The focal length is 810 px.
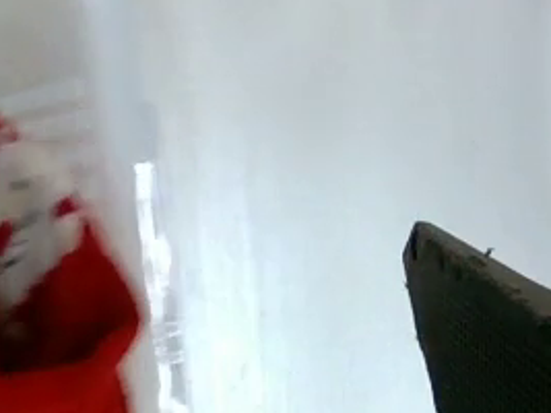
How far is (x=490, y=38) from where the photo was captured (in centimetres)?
42.3

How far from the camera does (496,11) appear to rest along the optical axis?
424 millimetres

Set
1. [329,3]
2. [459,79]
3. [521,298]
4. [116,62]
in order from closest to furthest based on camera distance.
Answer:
[521,298]
[116,62]
[329,3]
[459,79]

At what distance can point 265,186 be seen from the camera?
36.7 cm

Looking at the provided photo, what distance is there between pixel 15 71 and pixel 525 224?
11.04 inches

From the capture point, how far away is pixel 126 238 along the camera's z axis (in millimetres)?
230

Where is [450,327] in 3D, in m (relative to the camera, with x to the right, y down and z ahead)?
(0.027, 0.018, 0.133)

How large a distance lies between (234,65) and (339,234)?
3.66 inches

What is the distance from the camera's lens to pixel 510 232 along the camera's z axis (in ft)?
1.41

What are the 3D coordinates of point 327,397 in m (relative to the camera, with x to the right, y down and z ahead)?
(0.022, 0.086, 0.384)

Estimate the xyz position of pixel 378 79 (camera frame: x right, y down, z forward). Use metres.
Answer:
(0.048, -0.061, 0.393)

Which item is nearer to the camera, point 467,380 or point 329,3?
point 467,380

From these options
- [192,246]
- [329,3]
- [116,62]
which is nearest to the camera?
[116,62]

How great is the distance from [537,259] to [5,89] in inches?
11.42

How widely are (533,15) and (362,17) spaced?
10.5cm

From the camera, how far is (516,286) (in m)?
0.12

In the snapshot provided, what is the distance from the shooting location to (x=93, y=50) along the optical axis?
8.86 inches

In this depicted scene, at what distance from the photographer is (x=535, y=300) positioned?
0.369 feet

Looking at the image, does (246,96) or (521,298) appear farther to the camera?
(246,96)

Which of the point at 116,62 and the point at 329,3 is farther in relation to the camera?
the point at 329,3

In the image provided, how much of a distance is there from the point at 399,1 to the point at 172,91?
127mm

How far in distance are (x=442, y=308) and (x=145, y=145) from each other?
4.82 inches

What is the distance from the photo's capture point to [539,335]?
10.2 cm
